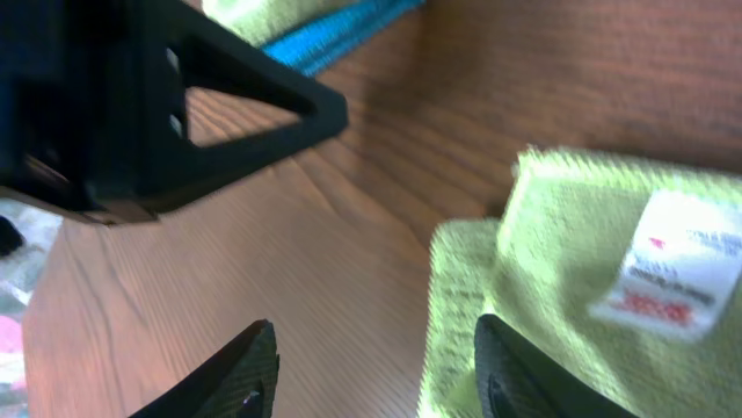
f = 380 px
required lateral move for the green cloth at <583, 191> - right
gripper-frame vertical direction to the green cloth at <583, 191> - up
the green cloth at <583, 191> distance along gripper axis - 1 inch
